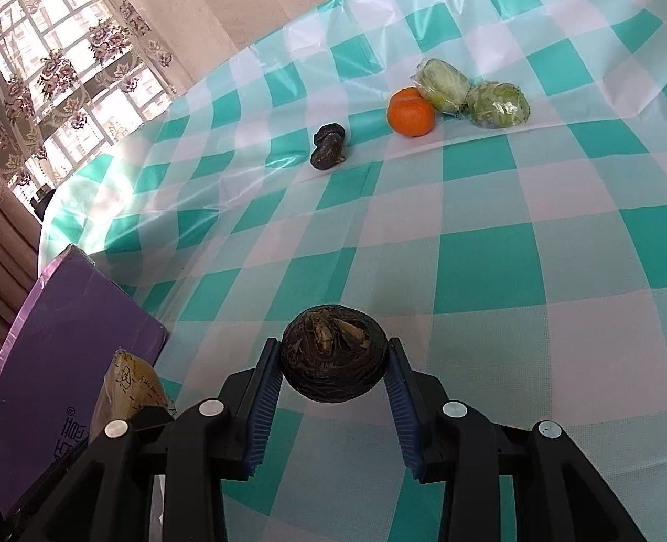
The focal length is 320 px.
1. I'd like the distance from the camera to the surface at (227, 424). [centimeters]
About 7.4 centimeters
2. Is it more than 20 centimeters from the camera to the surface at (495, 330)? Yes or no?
No
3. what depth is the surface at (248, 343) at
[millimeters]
About 207 millimeters
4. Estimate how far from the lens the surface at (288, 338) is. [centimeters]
About 11.5 centimeters
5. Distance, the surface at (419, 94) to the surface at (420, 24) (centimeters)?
About 12.5 centimeters
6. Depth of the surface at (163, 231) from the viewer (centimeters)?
About 38.8 centimeters
